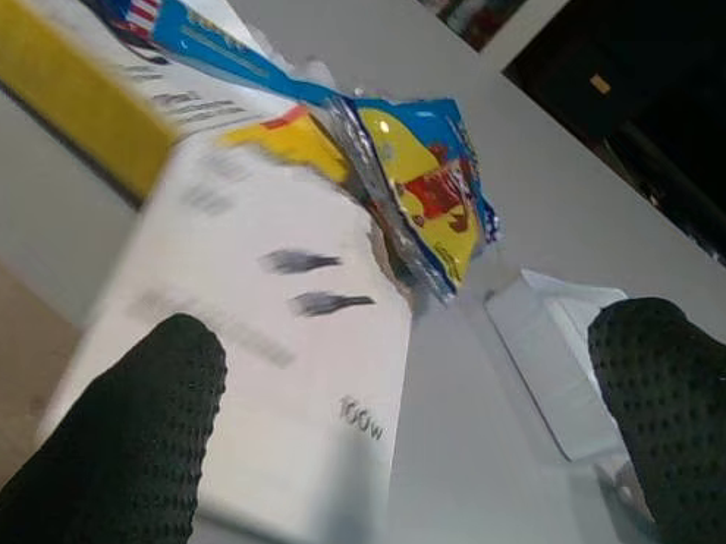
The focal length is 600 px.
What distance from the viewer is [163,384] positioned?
0.076 metres

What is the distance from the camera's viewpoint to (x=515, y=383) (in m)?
0.300

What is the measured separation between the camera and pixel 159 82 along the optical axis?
20.5 cm

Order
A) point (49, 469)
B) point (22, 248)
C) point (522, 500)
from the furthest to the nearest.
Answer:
point (522, 500) → point (22, 248) → point (49, 469)

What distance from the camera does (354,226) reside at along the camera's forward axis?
0.226m

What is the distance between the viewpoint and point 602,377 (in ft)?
0.321

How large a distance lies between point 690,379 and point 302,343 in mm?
117

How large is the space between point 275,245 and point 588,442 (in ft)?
0.627

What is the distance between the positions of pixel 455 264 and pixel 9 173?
6.95 inches

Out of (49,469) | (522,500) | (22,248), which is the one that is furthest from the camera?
(522,500)

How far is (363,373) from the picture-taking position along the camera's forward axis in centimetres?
18.7

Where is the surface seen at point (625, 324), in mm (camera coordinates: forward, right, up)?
(92, 40, -8)

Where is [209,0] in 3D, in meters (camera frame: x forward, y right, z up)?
(0.250, -0.064, 0.112)

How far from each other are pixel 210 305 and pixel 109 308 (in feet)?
0.089

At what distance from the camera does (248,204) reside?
0.191 m

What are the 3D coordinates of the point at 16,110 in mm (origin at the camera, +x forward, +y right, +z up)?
(191, -111, 52)

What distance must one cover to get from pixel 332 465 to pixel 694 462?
0.105m

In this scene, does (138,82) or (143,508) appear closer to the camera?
(143,508)

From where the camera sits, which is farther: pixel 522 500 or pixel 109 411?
pixel 522 500

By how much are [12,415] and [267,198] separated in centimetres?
9.9

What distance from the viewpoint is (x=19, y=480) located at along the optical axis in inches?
2.39

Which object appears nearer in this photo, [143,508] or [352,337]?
[143,508]

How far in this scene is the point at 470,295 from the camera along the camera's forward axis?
321mm
